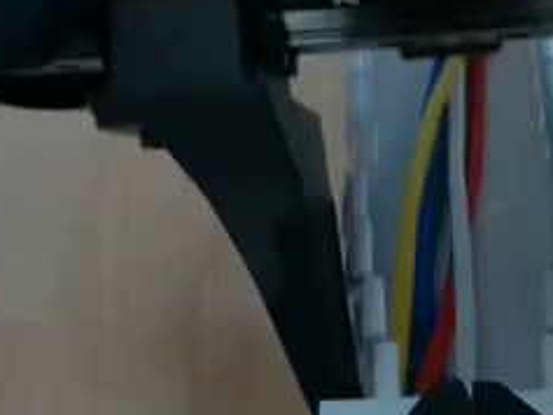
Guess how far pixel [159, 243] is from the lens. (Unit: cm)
23 centimeters
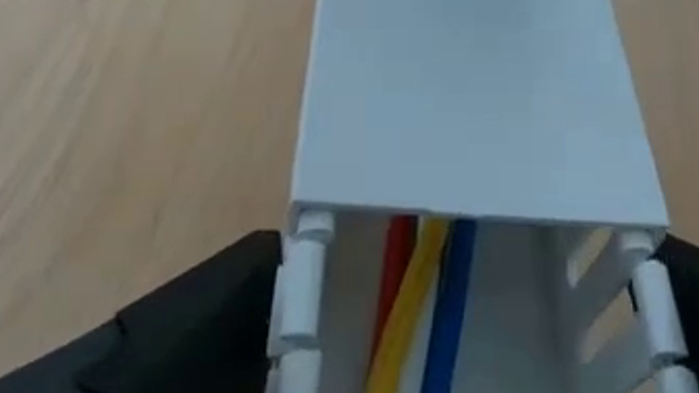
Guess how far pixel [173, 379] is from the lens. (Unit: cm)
7 centimeters
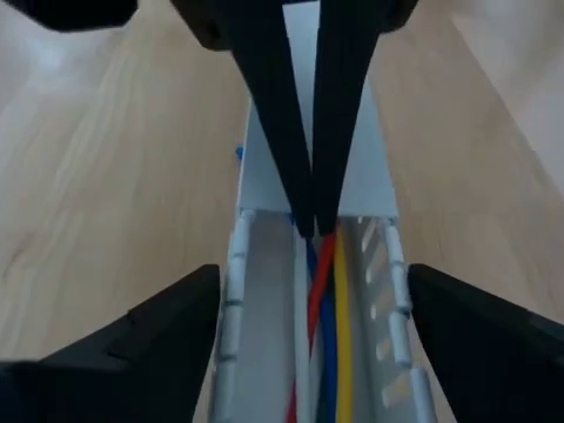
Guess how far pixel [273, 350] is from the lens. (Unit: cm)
14 centimeters
